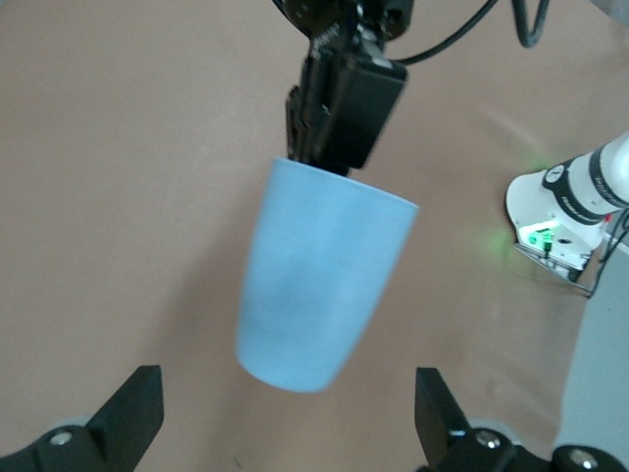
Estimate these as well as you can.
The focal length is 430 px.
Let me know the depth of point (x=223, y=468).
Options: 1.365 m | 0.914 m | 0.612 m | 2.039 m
0.612 m
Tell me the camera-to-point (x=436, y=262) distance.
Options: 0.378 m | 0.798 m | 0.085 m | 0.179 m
0.798 m
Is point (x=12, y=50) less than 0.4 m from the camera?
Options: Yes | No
No
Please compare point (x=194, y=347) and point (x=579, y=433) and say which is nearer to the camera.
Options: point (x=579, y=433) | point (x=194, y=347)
point (x=194, y=347)
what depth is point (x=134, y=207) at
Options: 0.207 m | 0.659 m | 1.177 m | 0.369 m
0.659 m
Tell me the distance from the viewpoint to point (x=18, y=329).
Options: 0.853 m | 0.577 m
0.577 m
